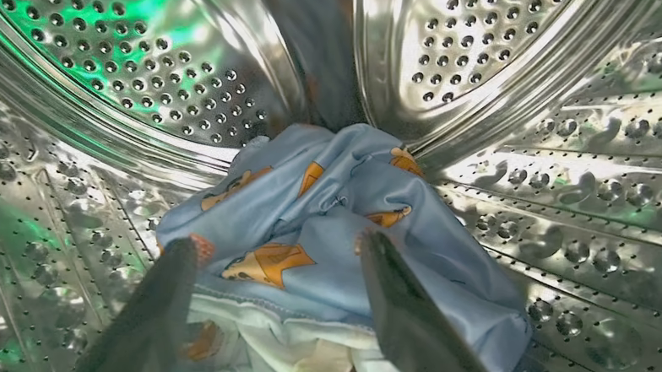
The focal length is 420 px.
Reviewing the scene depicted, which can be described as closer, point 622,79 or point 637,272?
point 637,272

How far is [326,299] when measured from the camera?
0.663 ft

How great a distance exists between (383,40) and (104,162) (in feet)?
0.83

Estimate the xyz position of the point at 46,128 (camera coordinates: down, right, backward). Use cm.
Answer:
(-4.6, -23.0, -30.8)

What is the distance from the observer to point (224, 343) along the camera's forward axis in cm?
19.9

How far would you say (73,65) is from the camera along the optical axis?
32.0cm

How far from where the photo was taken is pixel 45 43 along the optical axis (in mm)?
302

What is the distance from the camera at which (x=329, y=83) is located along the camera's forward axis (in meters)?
0.33

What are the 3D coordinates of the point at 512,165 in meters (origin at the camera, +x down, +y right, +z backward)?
(-0.017, 0.143, -0.344)

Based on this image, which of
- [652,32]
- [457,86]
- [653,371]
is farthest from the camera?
[457,86]

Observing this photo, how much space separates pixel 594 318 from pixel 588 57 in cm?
19.1

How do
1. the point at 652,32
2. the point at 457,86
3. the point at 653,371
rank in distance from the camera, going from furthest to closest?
the point at 457,86
the point at 652,32
the point at 653,371

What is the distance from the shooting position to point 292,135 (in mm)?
301

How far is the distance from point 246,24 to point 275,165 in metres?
0.11

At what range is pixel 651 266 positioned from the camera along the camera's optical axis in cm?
24.4

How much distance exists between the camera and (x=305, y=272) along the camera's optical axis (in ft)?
0.69

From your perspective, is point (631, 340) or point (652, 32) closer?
point (631, 340)

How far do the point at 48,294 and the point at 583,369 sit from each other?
317mm

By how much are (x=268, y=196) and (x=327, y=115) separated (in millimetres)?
115

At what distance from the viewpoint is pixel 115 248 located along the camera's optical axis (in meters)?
0.30

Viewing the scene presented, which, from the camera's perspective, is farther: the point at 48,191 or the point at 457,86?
the point at 457,86

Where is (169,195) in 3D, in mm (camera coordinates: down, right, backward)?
(8, -145, -358)

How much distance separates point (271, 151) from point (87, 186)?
15.5 centimetres
